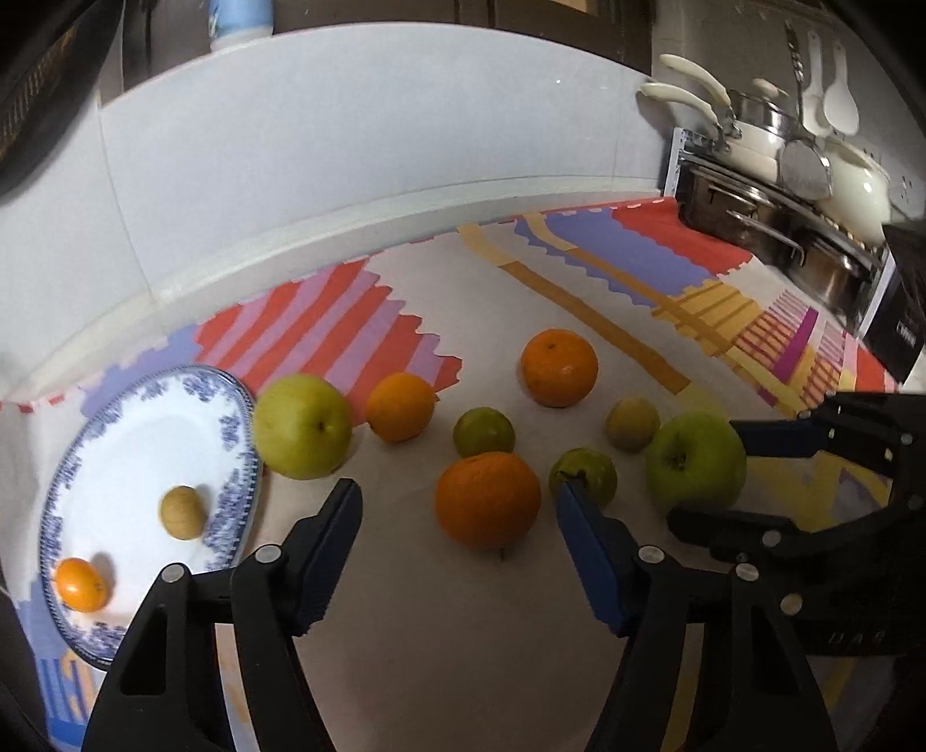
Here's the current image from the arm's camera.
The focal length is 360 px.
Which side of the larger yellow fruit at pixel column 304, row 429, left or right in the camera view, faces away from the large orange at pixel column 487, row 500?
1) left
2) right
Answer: 1)
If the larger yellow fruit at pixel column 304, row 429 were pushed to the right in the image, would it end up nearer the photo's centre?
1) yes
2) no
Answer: 1)
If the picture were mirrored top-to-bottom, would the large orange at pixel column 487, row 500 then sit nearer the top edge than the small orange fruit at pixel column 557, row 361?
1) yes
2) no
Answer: 1)
